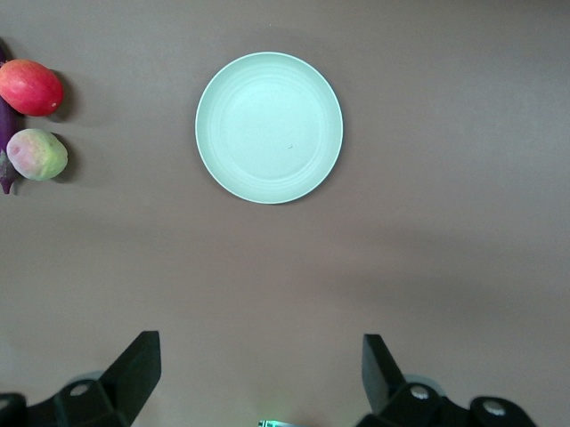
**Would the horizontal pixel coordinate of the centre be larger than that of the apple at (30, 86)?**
Yes.

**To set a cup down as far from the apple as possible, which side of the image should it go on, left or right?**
Right.

